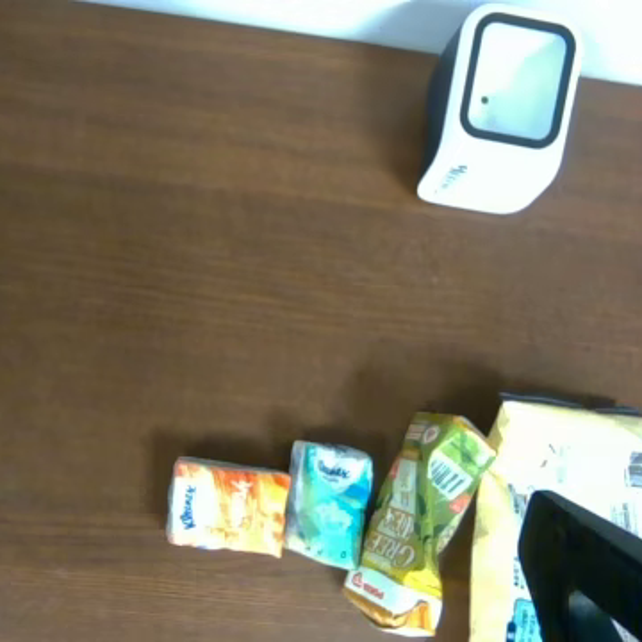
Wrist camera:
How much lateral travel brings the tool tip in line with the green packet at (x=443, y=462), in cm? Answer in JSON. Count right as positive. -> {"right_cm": 12.5}
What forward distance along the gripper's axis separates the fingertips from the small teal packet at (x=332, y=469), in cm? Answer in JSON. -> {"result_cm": 22.5}
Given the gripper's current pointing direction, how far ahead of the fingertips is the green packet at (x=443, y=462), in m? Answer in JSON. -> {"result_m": 0.213}
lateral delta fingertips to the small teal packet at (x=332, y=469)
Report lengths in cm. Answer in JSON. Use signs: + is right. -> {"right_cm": 5.9}
